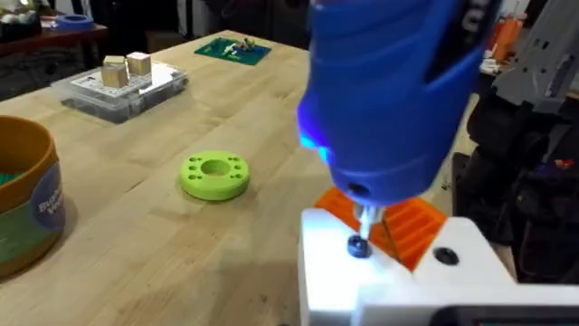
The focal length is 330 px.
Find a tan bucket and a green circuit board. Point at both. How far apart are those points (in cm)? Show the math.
Tan bucket: pixel (23, 194), depth ≈ 25.8 cm
Green circuit board: pixel (233, 49), depth ≈ 88.2 cm
Gap in the image plane ≈ 34.1 cm
Depth gap = 88.2 − 25.8 = 62.4 cm
Straight-line distance = √(gap in the image plane² + depth gap²) = √(34.1² + 62.4²) = 71.1 cm
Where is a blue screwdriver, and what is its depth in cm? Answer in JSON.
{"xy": [389, 91], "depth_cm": 9.3}
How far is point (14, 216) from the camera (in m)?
0.26
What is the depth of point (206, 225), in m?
0.37
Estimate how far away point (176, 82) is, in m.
0.62
